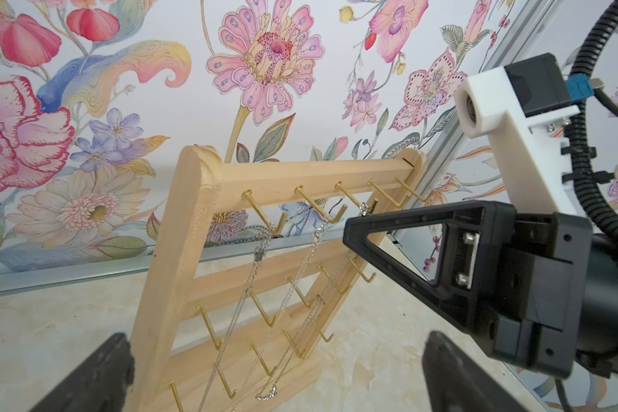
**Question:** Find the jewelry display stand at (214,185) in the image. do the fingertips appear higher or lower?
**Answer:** lower

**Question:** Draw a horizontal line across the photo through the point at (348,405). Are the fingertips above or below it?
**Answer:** above

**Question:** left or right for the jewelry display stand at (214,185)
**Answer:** left

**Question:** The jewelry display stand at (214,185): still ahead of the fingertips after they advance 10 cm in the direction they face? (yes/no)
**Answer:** no

